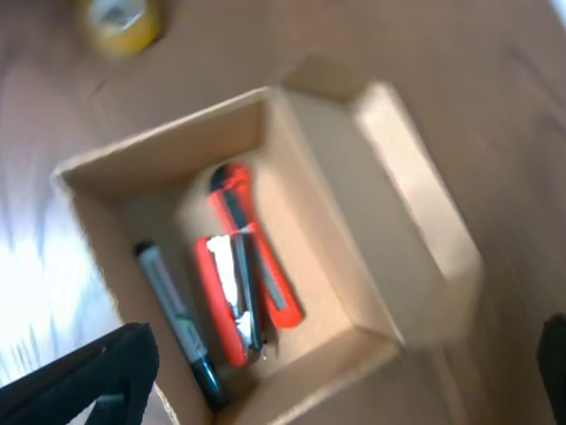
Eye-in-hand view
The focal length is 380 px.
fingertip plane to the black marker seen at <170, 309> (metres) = 0.17
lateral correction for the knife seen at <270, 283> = left
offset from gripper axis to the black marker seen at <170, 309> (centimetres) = 13 to the left, 12 down
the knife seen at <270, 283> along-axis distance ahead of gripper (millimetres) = 195
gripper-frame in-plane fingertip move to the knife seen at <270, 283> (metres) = 0.06 to the left, 0.12 down
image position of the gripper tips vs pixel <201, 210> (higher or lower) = lower
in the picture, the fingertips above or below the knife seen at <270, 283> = below
